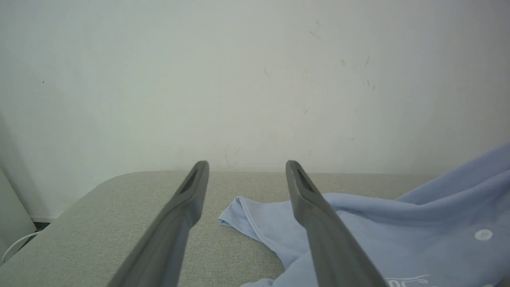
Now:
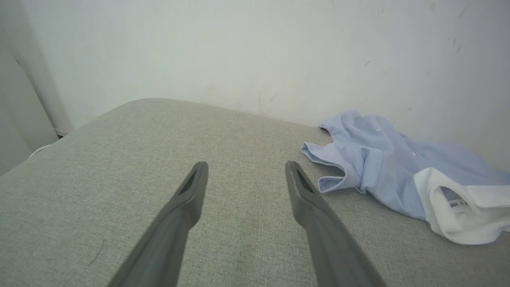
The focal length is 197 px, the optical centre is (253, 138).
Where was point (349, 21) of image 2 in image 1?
[283, 83]
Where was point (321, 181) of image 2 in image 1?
[270, 228]
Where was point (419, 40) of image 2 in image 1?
[341, 87]
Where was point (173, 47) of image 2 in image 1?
[142, 124]
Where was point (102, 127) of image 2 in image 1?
[80, 214]
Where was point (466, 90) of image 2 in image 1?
[392, 116]
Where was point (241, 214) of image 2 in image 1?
[205, 273]
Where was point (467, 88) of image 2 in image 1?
[392, 114]
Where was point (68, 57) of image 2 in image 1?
[43, 146]
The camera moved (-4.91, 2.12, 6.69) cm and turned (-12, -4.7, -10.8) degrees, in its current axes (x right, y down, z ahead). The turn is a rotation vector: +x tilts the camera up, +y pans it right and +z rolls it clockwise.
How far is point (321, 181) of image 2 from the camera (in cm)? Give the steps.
Match in image 1: (270, 228)
Lens distortion: small
Without the rotation = (270, 228) rotated by (12, 4.7, 10.8) degrees = (272, 185)
Disparity in x = 272 - 321 = -49 px
Pixels from centre = 272 - 253 = 19 px
Depth = (focal length × move right - pixels from centre × move ahead) / disparity = (197 × (-4.91) - 19 × 6.69) / (-49) = (-967.27 - 127.11) / (-49) = -1094.38 / (-49) = 22.3 cm
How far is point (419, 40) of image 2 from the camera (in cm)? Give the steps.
Match in image 1: (341, 87)
Lens distortion: too large to triangulate
Depth by eye ≈ 41.6 cm
